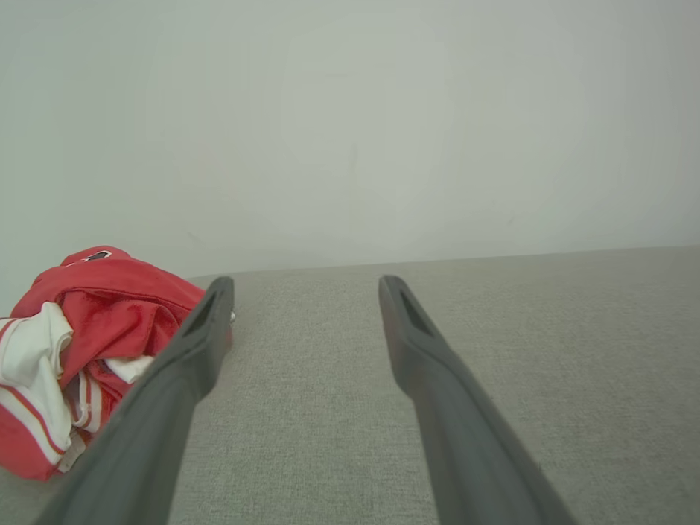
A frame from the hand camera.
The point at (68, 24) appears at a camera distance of 0.518 m.
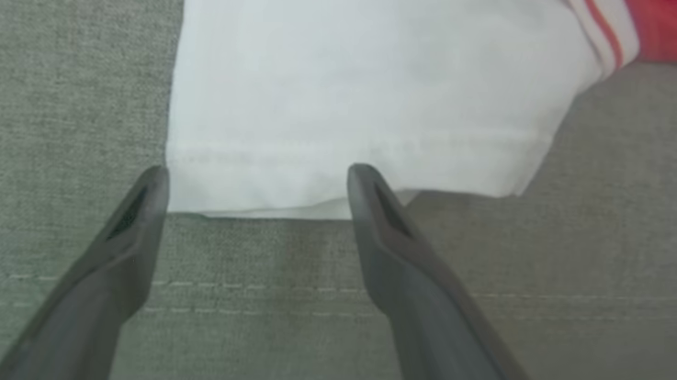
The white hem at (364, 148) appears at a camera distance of 0.130 m.
